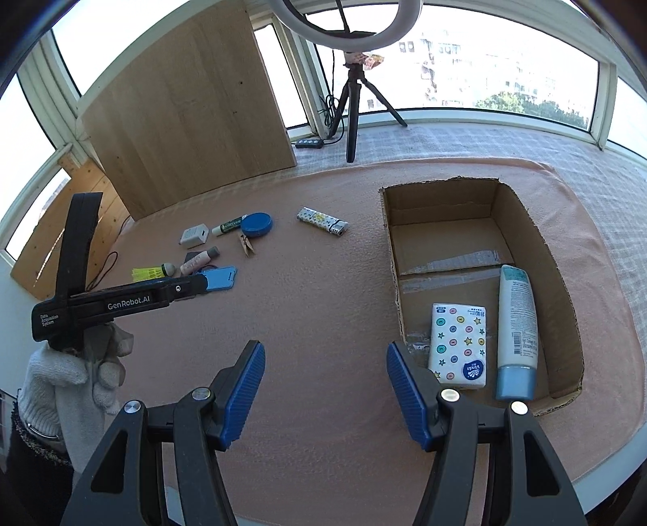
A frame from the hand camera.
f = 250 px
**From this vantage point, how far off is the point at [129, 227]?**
606 millimeters

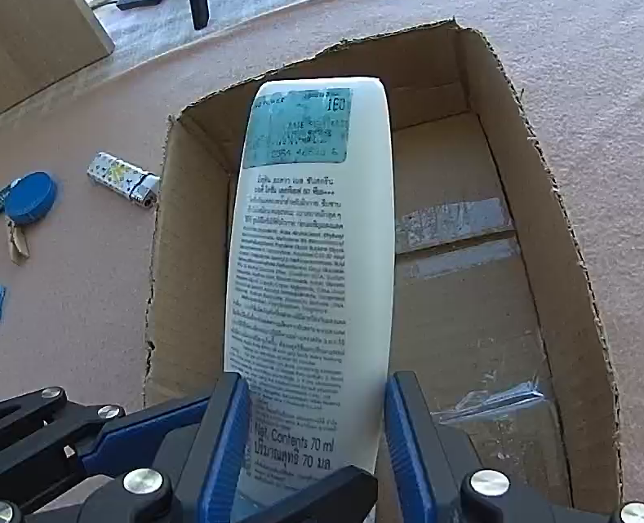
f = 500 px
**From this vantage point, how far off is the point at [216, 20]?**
414 millimeters

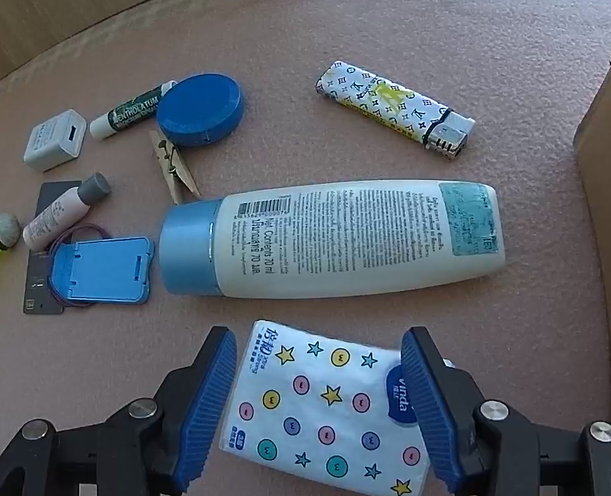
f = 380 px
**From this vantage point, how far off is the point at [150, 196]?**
210 millimeters

